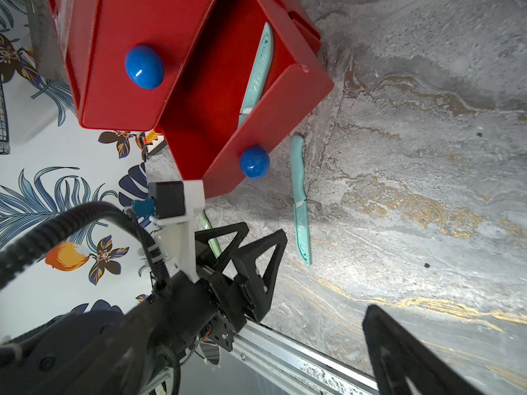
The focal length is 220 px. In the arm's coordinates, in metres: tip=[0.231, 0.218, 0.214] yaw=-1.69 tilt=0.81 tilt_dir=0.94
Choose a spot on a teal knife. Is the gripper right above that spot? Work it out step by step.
Teal knife: pixel (301, 220)
Where the gripper would land: (383, 228)
Error right in the image: about -0.104 m
Error up in the image: about -0.005 m (measured in the arm's xy plane; from this camera angle, the point appears above the landing spot)
Image right, in the arm's axes = (cos(yaw), sin(yaw)) = (cos(-1.69), sin(-1.69)) = (-0.119, -0.993)
Image up, in the arm's axes = (-sin(yaw), cos(yaw)) = (0.993, -0.119)
Move = error right * image right + error up * image up = -0.104 * (-0.119, -0.993) + (-0.005) * (0.993, -0.119) = (0.007, 0.104) m
Goal = tip + move = (0.231, 0.218) + (0.007, 0.104) = (0.238, 0.322) m
Length of the move = sqrt(0.007^2 + 0.104^2) = 0.104 m
Lined up (within 0.02 m)? 0.104 >= 0.02, so no
